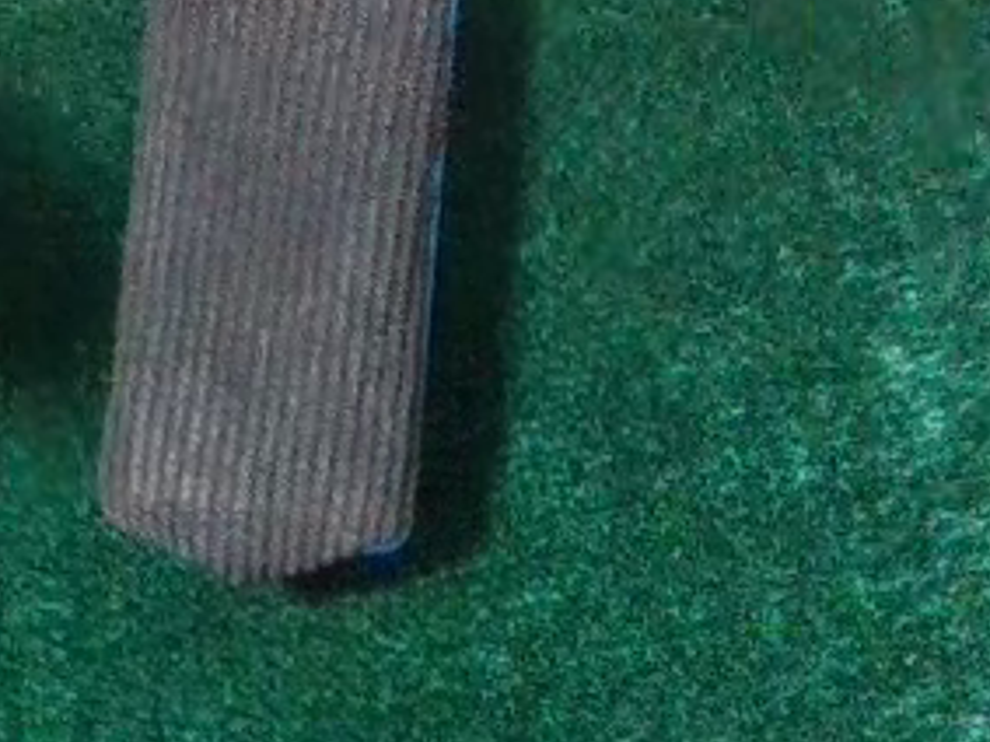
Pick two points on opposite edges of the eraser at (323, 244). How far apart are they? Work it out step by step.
Physical size ≈ 5.4 cm
Endpoints: (128, 227), (435, 254)
Size in pixels = √((435 − 128)² + (254 − 227)²) = 308 px
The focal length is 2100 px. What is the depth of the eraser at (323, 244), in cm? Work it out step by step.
Distance = focal length × physical size ÷ size in pixels = 2100 × 5.4 ÷ 308 = 36.8 cm
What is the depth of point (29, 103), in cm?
40.5
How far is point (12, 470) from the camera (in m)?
0.399
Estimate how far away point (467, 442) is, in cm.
38.9
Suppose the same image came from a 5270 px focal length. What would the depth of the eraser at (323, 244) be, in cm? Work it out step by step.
Distance = focal length × physical size ÷ size in pixels = 5270 × 5.4 ÷ 308 = 92.4 cm
